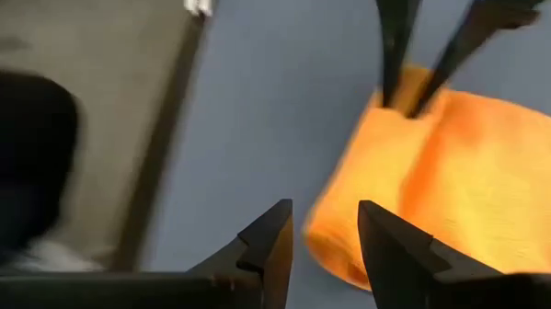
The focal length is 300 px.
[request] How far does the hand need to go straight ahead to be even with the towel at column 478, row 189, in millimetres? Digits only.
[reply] 85
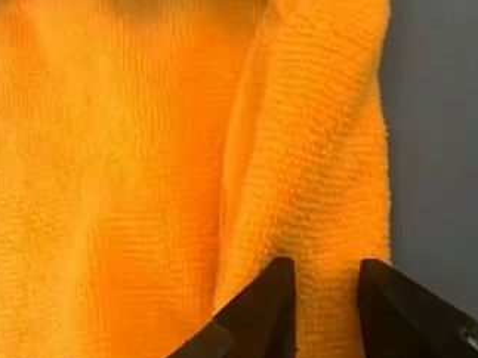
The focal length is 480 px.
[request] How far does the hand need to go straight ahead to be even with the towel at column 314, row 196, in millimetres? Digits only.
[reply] 13
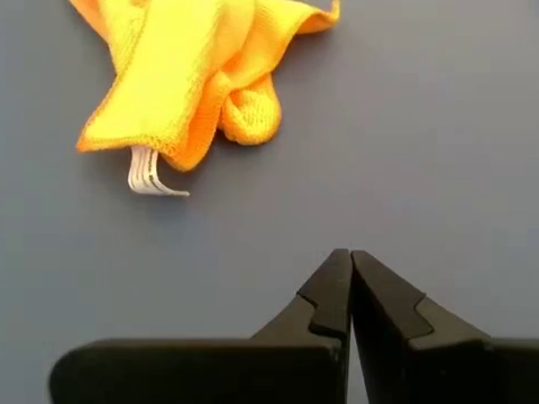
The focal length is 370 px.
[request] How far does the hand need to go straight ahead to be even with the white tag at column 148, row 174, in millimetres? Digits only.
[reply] 55
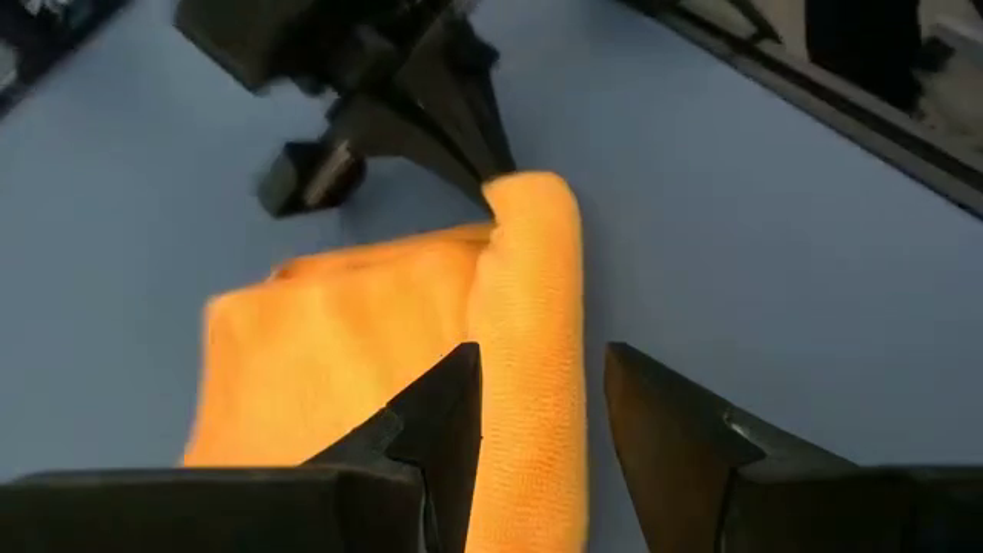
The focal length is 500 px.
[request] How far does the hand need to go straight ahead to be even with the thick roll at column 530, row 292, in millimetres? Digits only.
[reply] 83
